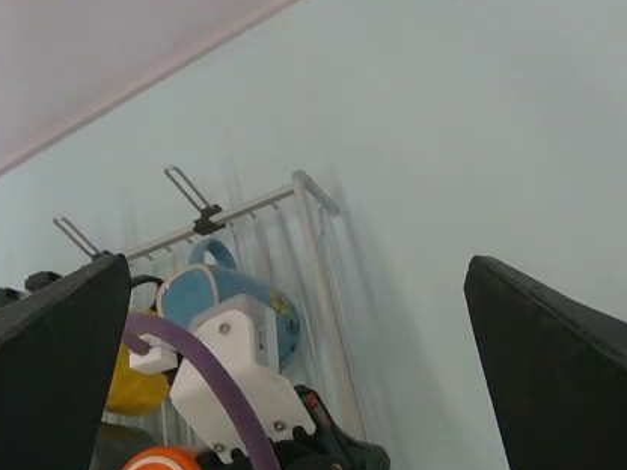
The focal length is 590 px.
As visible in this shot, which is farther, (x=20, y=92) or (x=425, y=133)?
(x=20, y=92)

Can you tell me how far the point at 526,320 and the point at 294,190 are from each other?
17.71 inches

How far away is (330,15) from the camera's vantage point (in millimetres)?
667

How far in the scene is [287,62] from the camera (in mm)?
664

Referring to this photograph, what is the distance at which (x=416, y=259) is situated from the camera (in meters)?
0.520

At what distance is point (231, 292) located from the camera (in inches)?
16.56

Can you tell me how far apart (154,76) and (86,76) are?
0.279 ft

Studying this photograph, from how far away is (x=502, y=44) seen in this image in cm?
56.7

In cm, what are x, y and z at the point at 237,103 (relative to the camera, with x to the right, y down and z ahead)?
(-9.0, -15.4, 66.9)

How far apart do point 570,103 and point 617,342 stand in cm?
48.4

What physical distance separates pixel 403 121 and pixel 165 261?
285 mm

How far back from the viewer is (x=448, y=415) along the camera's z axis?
1.528ft

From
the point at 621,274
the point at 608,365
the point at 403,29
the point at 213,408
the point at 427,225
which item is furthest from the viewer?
the point at 403,29

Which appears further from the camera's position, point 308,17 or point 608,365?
point 308,17

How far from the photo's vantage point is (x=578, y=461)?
0.094 meters

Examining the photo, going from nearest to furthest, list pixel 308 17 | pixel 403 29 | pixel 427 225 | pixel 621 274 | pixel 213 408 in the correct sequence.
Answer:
pixel 213 408 < pixel 621 274 < pixel 427 225 < pixel 403 29 < pixel 308 17

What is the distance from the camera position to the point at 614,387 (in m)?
0.082

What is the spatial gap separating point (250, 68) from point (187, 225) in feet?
0.667

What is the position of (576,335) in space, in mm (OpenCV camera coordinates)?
(41, 15, 94)

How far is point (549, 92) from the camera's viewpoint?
53.0 cm

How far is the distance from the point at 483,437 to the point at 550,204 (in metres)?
0.196

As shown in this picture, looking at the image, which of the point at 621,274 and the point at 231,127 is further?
the point at 231,127

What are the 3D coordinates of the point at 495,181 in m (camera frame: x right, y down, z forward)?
(0.158, -0.049, 0.518)
